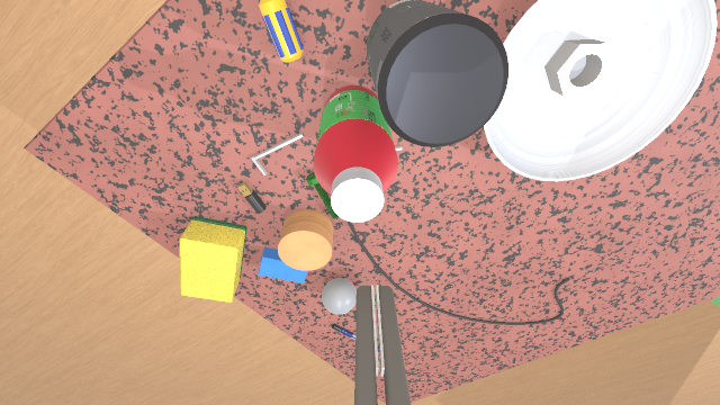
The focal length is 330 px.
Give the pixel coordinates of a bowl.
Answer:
[624,102]

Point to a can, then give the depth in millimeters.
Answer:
(435,72), 158 millimeters

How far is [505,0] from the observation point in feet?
0.812

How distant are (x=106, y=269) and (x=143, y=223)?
121.7cm

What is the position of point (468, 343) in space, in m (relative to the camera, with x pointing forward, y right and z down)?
(0.503, 0.167, 0.217)

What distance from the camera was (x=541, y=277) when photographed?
1.389 feet

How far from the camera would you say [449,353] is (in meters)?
0.518

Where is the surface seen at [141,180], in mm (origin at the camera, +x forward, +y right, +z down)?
(325, -217, -22)

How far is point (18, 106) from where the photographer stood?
36.05 inches

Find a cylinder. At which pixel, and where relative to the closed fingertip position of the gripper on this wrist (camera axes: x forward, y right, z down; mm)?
(306,240), offset (195, -59, 3)

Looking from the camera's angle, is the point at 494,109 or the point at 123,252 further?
the point at 123,252

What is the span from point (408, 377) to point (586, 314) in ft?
0.953

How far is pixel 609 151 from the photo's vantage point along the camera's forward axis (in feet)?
0.961

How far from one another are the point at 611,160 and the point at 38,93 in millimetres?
1287

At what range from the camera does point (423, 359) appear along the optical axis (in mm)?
524

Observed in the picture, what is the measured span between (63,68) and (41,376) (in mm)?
1730

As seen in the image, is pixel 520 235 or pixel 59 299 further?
pixel 59 299

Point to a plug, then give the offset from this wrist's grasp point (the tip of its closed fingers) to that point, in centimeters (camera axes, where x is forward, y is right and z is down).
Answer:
[252,198], offset (19.4, -11.3, -3.9)

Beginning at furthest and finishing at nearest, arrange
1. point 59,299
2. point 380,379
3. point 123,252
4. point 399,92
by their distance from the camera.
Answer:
point 59,299
point 123,252
point 380,379
point 399,92

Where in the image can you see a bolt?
(321, 192)

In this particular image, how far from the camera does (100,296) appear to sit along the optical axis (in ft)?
4.476

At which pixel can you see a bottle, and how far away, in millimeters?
(354, 153), 193 millimeters

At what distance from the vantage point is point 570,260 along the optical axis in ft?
1.337
